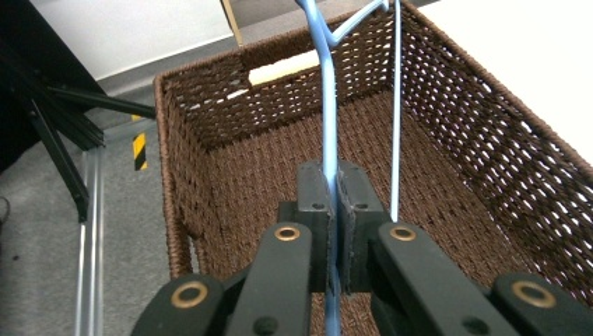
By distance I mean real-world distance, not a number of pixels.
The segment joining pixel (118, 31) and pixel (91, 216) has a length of 0.732 m.
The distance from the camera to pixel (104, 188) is 1.135 m.
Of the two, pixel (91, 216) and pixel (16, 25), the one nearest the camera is pixel (16, 25).
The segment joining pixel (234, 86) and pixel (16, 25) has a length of 1.005 m.
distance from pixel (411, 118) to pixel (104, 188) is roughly 1.165 m
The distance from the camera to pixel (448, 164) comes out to 0.328 m.
